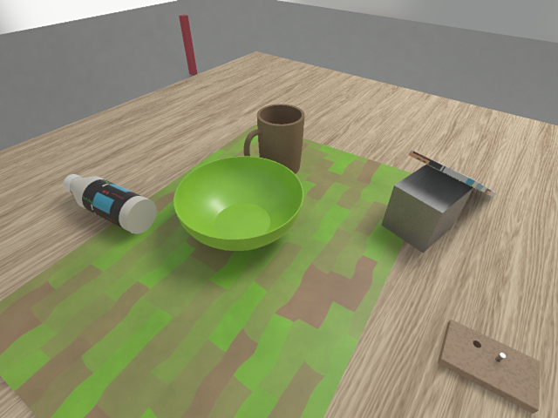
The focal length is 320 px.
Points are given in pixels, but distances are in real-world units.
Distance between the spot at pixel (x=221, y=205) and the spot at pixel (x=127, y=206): 13 centimeters
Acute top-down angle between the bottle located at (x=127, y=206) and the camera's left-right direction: 29°
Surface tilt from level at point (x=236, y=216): 0°
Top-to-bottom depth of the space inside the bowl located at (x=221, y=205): 6 centimeters
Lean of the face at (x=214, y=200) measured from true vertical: 56°
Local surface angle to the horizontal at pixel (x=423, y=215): 90°
